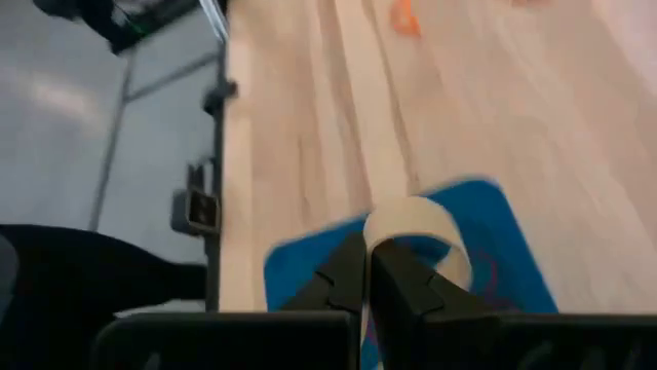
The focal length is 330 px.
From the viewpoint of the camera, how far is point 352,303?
61 mm

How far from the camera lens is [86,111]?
2.403 metres

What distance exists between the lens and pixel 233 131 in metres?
0.441

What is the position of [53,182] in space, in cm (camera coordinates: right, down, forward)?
(-187.3, -3.1, 222.6)

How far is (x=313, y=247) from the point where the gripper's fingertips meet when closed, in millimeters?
168

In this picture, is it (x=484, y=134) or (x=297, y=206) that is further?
(x=297, y=206)

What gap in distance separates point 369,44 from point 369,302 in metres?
0.365

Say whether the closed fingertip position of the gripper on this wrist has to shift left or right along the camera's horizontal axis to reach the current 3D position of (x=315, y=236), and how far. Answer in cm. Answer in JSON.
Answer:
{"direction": "left", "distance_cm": 2.2}

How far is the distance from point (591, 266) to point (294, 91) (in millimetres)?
346

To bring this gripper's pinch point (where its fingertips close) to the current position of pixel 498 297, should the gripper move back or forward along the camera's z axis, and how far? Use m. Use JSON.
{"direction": "forward", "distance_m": 0.136}

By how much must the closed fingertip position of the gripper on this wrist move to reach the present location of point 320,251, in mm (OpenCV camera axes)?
(-18, 35, 169)

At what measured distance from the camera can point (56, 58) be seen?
3.013m

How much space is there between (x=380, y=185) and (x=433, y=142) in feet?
0.213

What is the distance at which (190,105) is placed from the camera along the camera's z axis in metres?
1.893

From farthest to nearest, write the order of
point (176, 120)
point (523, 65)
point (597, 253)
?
point (176, 120)
point (523, 65)
point (597, 253)

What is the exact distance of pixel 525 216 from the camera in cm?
26.0

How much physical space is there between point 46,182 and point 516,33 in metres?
2.892

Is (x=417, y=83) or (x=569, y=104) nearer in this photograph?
(x=569, y=104)

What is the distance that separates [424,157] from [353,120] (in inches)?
3.64

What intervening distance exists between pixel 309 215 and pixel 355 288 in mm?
280

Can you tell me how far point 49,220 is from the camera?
2080mm

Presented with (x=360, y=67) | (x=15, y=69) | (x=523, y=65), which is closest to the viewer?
(x=523, y=65)

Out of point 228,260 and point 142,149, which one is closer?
point 228,260

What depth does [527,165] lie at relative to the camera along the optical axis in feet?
0.891

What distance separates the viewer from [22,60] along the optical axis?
10.963ft

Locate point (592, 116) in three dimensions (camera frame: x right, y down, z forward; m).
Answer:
(0.211, -0.057, 0.264)

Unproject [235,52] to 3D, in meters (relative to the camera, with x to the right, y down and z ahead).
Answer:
(-0.144, -0.205, 0.505)
